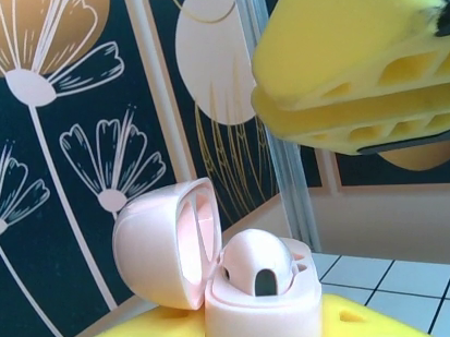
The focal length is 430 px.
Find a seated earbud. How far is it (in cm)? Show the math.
Pixel: (257, 261)
Edge pixels: (221, 262), (292, 262)
Apparent size = 292 - 221 = 71 px
Real size ≈ 1.2 cm
Distance from the camera = focal length × real size / apparent size = 430 × 1.2 / 71 = 7.3 cm
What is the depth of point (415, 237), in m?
0.776
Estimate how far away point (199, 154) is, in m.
0.706
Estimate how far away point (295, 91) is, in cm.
9.1
